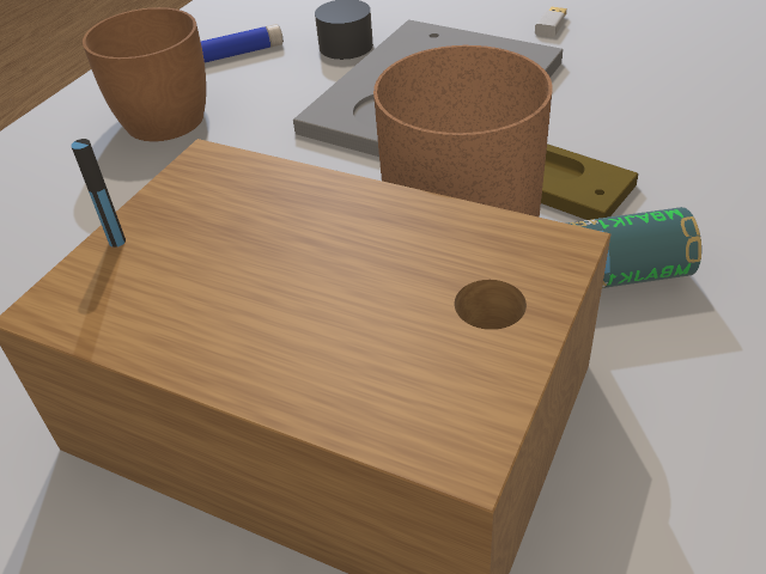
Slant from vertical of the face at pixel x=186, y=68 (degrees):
2°
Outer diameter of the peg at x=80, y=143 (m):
0.007 meters
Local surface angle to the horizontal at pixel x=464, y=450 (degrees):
0°
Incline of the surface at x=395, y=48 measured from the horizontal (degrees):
0°
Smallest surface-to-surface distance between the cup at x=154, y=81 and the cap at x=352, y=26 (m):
0.094 meters
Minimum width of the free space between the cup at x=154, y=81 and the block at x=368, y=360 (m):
0.124 meters
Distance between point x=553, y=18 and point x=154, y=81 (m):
0.288 meters
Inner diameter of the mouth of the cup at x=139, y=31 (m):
0.065 meters
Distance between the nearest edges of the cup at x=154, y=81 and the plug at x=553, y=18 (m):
0.237 meters
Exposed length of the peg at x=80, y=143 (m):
0.045 meters
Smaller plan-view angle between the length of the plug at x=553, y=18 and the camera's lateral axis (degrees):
65°
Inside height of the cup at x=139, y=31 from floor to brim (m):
0.056 meters
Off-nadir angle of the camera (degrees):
47°
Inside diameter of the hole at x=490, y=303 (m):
0.025 meters
